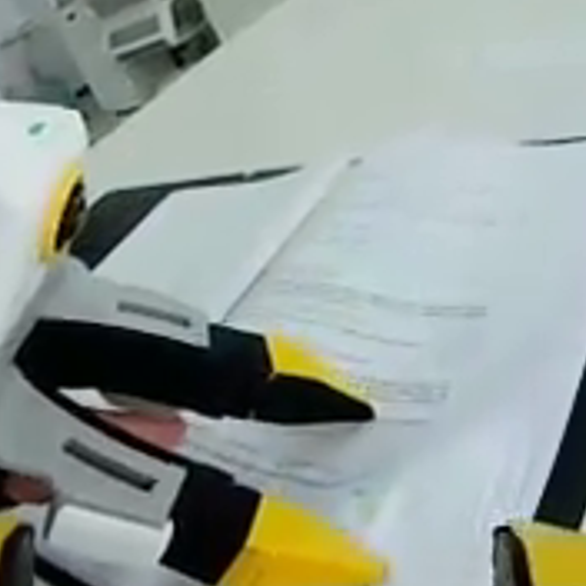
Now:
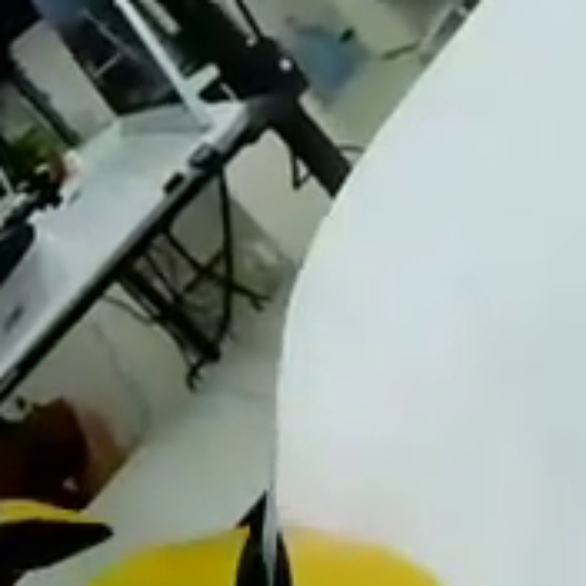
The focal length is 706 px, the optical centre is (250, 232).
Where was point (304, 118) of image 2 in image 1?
out of view
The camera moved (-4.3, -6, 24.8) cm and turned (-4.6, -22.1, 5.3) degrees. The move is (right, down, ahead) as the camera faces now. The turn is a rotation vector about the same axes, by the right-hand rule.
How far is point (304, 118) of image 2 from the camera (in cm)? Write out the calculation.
Same point in image 1: out of view, so can't triangulate
Depth by eye ≈ 60.7 cm
